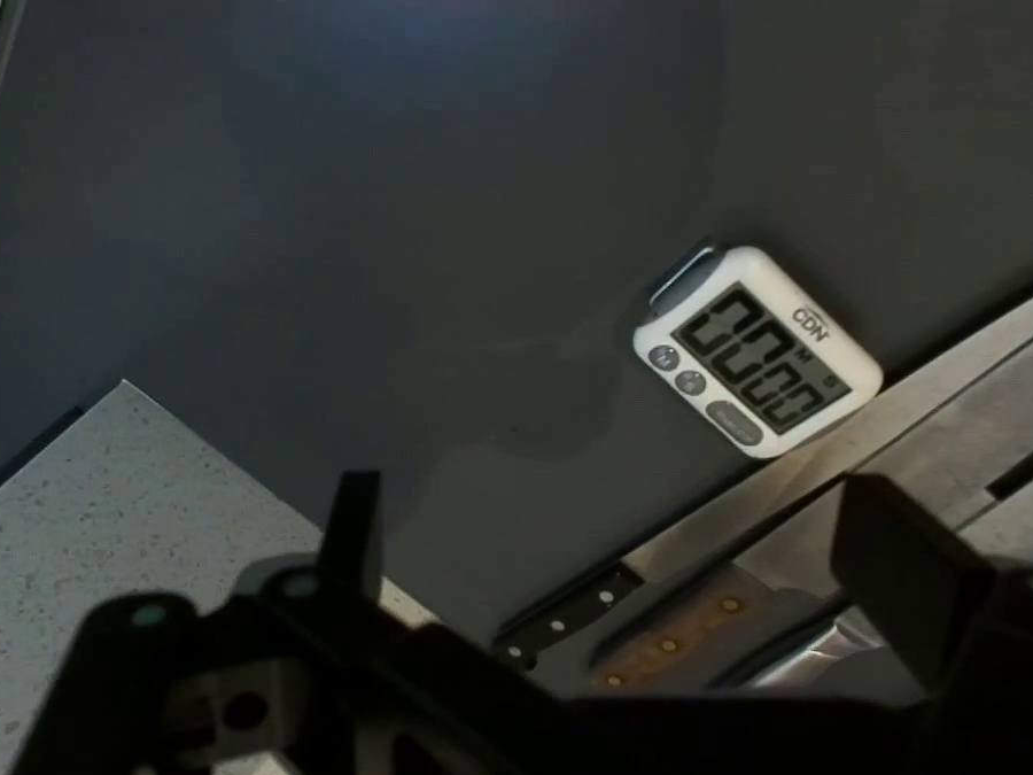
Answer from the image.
To grasp the white CDN digital timer located at (740, 342), the gripper must open about 84 millimeters.
The estimated depth of the white CDN digital timer located at (740, 342) from the camera is 321 millimeters.
Of the oval grey button located at (730, 417) and the knife handle located at (724, 604), the one nearer the lens is the oval grey button.
